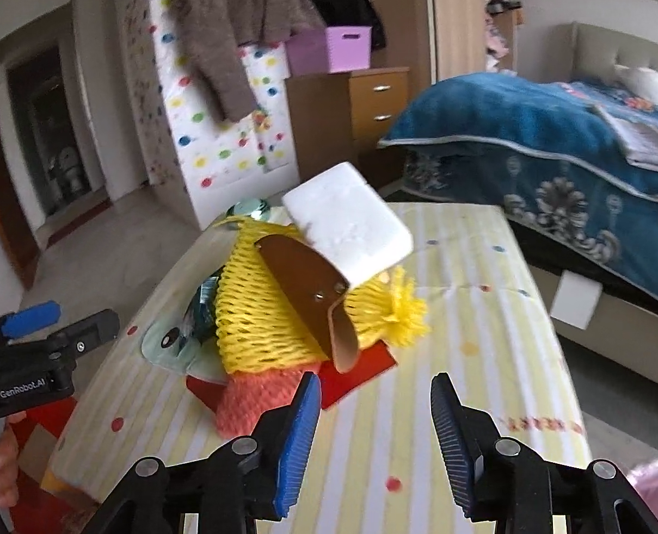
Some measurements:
From the viewpoint of this photo, the spot at pixel (526, 56) is 173.4 cm away.
The distance between the lens and the spot at pixel (123, 169) is 243.2 cm.
The estimated depth of the spot at pixel (417, 417) from the camera is 20.3 cm.
By my estimate, the spot at pixel (262, 63) is 135.6 cm from the camera.
Looking through the camera, the spot at pixel (398, 324) is about 24.1 cm away.
